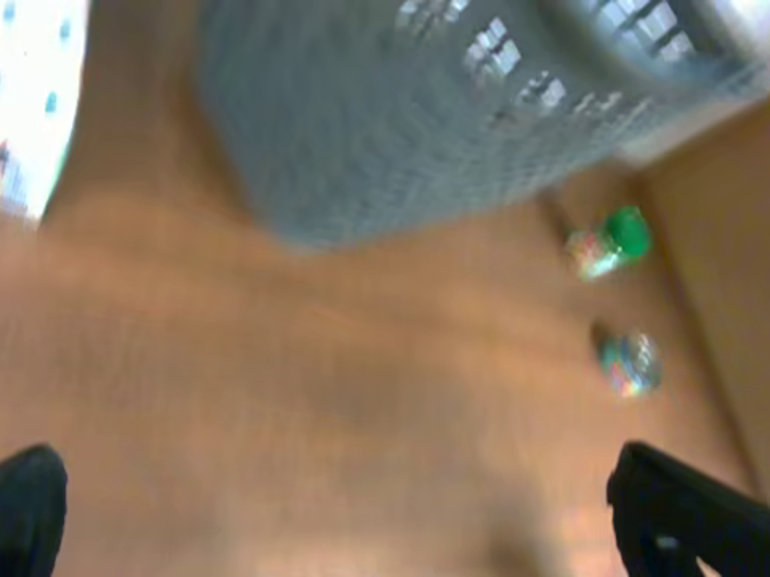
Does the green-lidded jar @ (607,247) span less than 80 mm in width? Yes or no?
yes
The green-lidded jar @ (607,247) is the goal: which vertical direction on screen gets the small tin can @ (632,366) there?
up
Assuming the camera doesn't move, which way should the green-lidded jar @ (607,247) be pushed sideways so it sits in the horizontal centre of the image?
left
